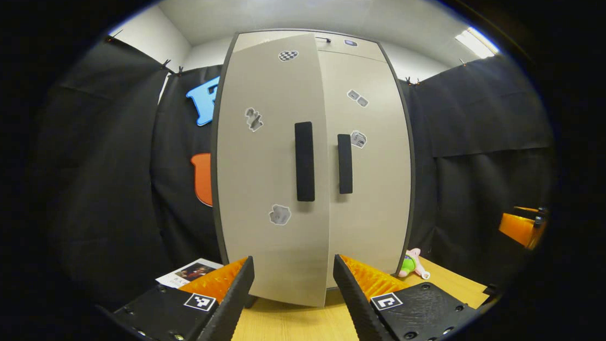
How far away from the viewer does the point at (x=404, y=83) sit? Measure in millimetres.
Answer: 965 millimetres
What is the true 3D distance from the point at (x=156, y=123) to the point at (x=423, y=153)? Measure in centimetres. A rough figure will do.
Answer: 155 centimetres
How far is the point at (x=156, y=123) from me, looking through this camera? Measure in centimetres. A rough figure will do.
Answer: 64 centimetres
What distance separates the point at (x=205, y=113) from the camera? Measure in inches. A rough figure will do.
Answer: 31 inches
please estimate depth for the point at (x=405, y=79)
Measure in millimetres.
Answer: 1007 millimetres
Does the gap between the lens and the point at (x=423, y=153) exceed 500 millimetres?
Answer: Yes
